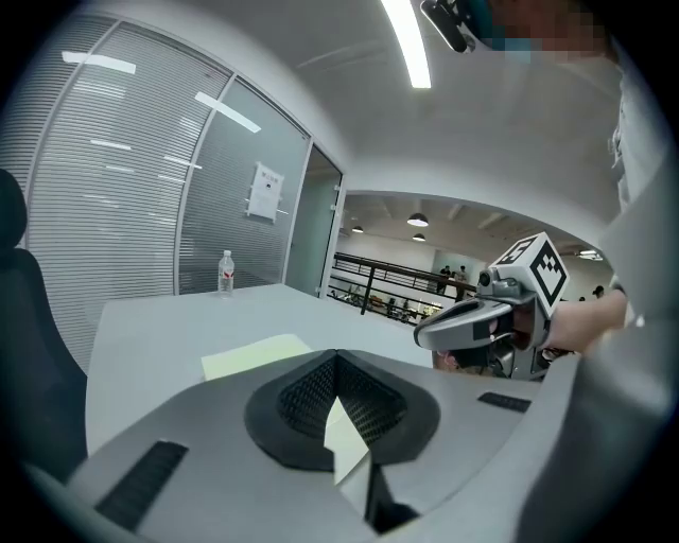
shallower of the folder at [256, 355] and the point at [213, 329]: folder at [256, 355]
